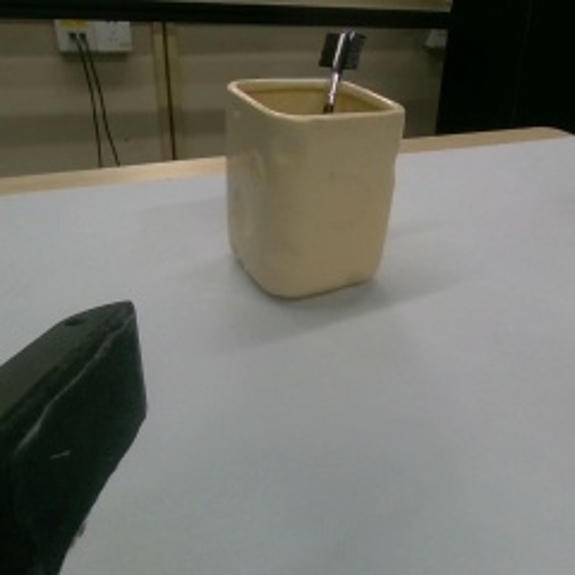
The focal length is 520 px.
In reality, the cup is 9 cm wide.
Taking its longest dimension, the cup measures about 13 cm.
